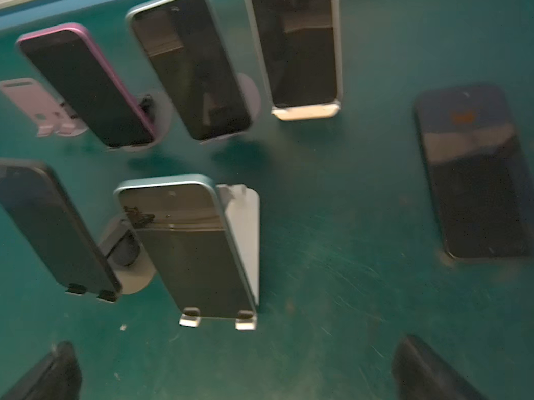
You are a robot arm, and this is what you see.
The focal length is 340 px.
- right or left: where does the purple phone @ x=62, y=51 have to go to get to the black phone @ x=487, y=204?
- right
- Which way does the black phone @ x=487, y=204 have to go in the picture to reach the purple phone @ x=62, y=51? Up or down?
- up
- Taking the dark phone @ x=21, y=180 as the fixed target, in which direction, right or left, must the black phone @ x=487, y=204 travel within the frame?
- left
